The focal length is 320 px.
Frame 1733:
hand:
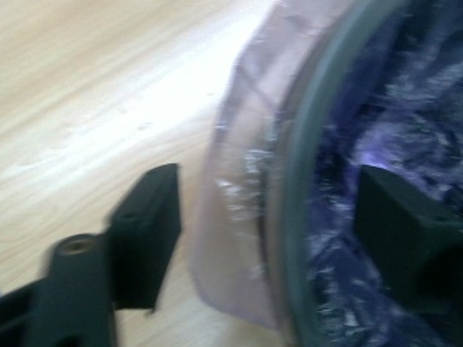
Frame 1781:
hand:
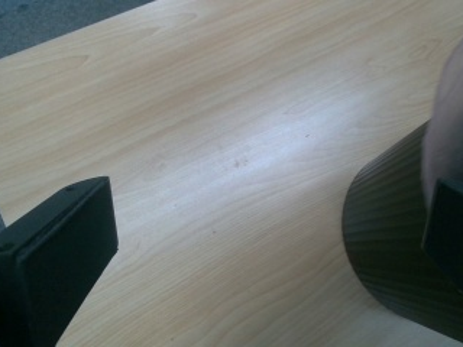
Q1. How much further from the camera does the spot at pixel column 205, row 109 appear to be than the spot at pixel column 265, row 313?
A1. 50 mm

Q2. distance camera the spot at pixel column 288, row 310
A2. 321 mm

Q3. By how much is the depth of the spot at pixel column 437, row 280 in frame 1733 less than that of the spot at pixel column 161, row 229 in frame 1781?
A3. 261 mm

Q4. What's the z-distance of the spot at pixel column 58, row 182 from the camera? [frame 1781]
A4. 337 mm

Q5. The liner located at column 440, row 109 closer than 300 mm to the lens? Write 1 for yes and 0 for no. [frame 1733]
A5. 1

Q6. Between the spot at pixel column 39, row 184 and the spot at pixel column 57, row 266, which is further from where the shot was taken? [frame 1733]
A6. the spot at pixel column 39, row 184

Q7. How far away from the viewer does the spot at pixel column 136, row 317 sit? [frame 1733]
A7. 389 mm

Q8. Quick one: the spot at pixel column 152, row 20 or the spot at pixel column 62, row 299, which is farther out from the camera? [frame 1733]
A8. the spot at pixel column 152, row 20

